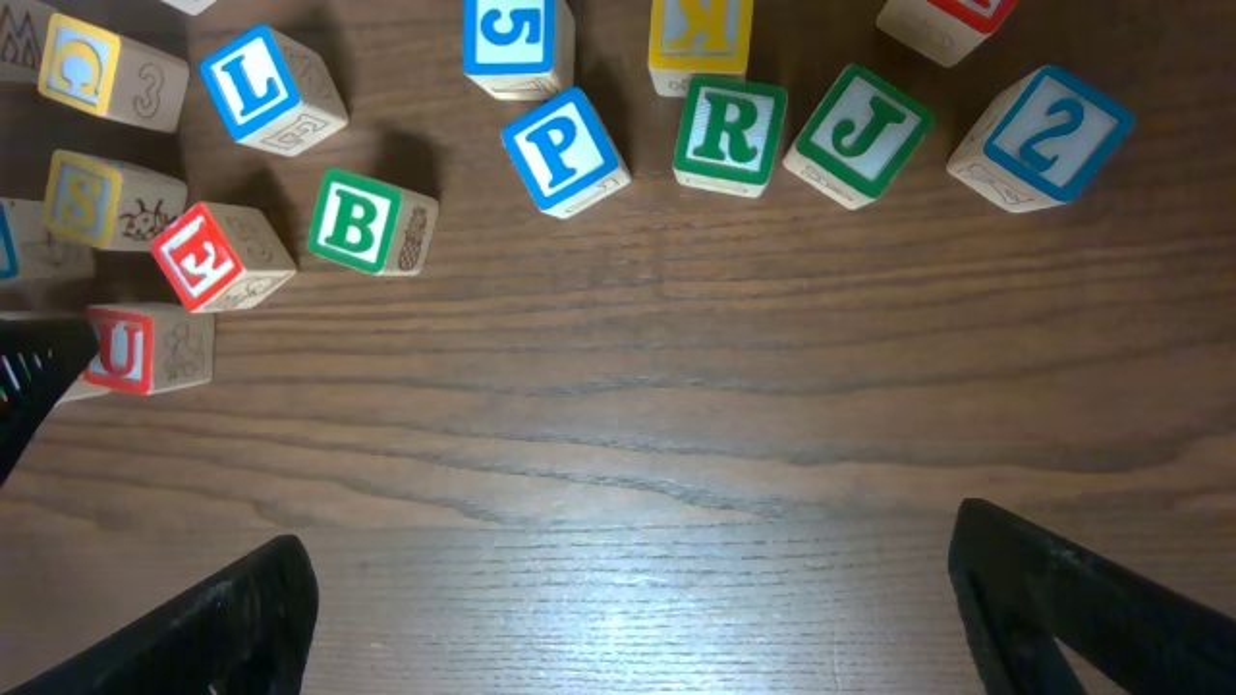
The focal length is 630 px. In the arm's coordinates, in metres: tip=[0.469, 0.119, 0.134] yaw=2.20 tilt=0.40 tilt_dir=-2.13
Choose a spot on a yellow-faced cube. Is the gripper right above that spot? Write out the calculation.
Yellow-faced cube: at (684, 39)
Spot straight below the gripper: (672, 417)
Offset right in the image: about 0.004 m
Offset up in the image: about 0.122 m
Image right, in the arm's axes = (cos(yaw), sin(yaw)) = (cos(2.20), sin(2.20)) = (-0.589, 0.808)
Image up, in the arm's axes = (-sin(yaw), cos(yaw)) = (-0.808, -0.589)
Move = offset right * image right + offset up * image up = 0.004 * (-0.589, 0.808) + 0.122 * (-0.808, -0.589) = (-0.101, -0.069) m
New position = tip + move = (0.469, 0.119) + (-0.101, -0.069) = (0.368, 0.050) m
Length of the move = sqrt((-0.101)^2 + (-0.069)^2) = 0.122 m
Lined up (within 0.02 m)? 0.122 >= 0.02, so no
